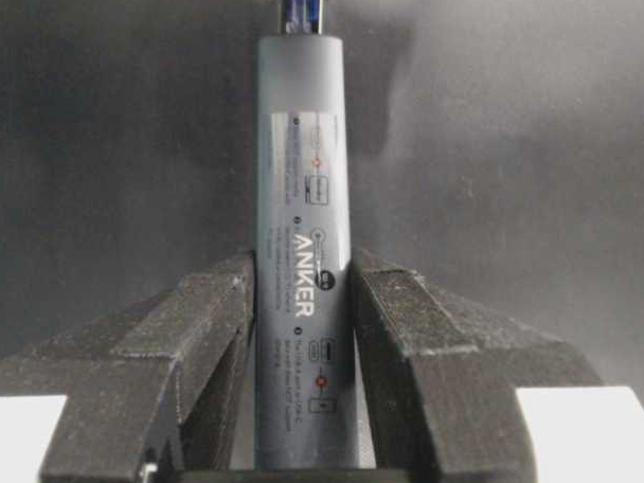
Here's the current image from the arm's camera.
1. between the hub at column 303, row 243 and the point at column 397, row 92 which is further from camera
The point at column 397, row 92
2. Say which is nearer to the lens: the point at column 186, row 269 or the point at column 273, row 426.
The point at column 273, row 426
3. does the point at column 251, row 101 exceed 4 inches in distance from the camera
Yep
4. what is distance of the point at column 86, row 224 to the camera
7.4 inches
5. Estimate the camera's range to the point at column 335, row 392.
5.6 inches
